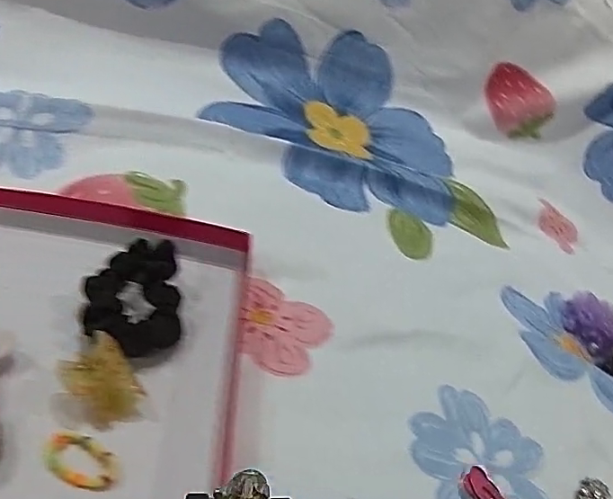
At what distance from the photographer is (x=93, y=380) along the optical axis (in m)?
0.237

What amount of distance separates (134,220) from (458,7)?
1.633ft

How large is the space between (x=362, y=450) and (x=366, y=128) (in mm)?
396

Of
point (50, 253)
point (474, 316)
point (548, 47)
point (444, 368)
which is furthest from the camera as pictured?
point (548, 47)

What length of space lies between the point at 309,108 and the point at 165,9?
178mm

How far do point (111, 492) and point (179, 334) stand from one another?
100mm

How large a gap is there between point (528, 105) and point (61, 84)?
567 mm

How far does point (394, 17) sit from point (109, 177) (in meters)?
0.393

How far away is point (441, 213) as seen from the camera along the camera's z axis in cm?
55.7

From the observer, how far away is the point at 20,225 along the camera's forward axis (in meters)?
0.340

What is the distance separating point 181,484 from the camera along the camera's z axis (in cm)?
23.2

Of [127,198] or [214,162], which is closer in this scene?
[127,198]

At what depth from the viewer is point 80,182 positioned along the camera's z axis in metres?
0.389

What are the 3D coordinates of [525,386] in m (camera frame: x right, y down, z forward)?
(0.166, 0.094, 0.386)

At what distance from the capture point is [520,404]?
37.1 cm

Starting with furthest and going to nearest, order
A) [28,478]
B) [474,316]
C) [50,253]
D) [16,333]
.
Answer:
[474,316] > [50,253] > [16,333] > [28,478]

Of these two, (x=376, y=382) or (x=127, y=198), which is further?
(x=127, y=198)

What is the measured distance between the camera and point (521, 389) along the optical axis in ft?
1.254

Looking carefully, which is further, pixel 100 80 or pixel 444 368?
pixel 100 80

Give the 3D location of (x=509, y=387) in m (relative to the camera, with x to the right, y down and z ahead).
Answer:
(0.150, 0.094, 0.379)

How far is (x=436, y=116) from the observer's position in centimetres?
66.4

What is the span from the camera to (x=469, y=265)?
1.630ft

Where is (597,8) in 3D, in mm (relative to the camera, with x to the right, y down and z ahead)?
(435, -381, 695)
